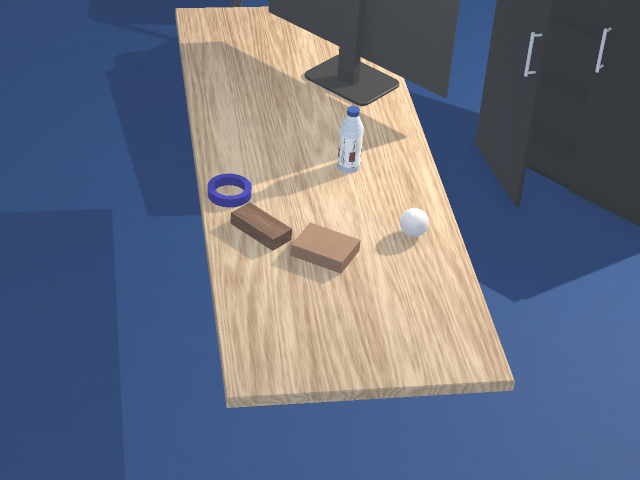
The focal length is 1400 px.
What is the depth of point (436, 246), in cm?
322.1
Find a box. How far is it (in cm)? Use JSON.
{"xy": [325, 247], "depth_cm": 314.0}
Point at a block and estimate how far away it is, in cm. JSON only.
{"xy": [261, 226], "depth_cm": 318.7}
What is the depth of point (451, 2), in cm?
341.8
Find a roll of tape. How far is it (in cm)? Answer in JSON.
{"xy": [225, 198], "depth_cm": 328.0}
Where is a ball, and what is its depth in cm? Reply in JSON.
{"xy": [414, 222], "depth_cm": 319.9}
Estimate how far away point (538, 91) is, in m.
4.357
